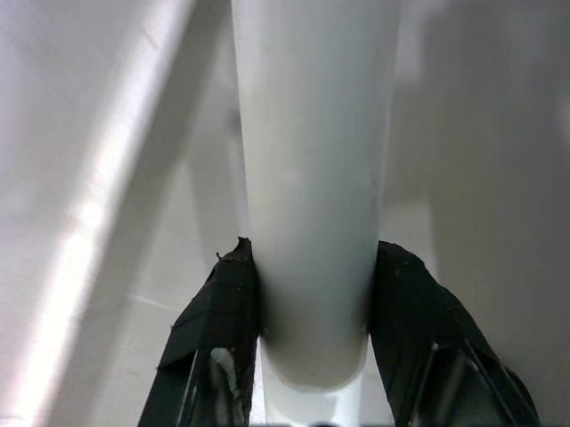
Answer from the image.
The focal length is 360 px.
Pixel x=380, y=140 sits 2.9 in from the camera.
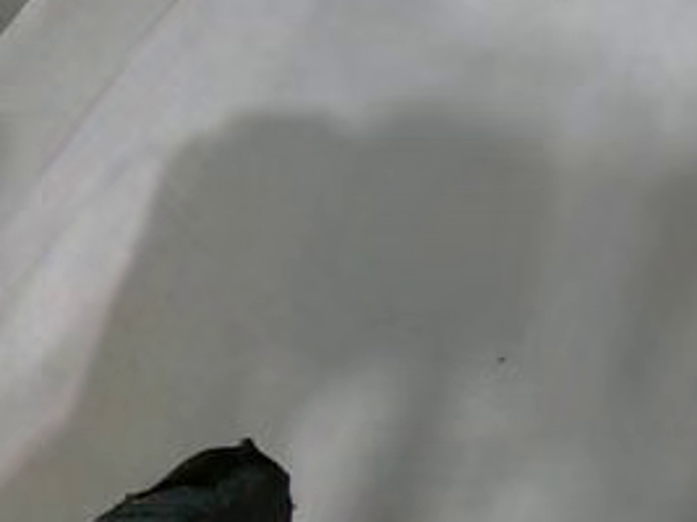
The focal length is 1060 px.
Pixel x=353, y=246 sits 18.0 in from the camera.
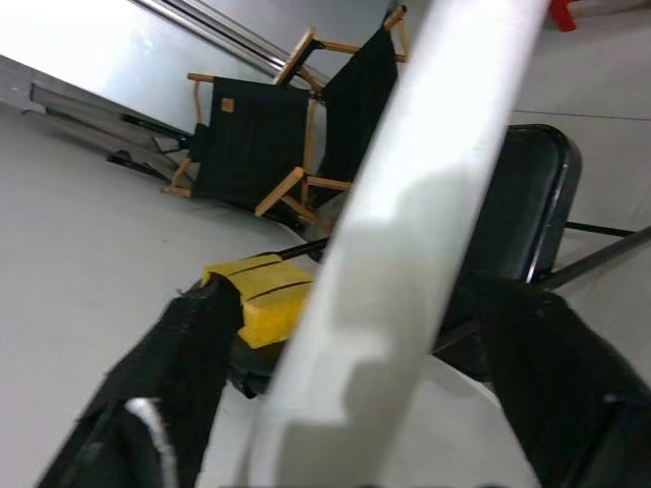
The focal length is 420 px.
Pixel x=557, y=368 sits 2.9 in from the camera.
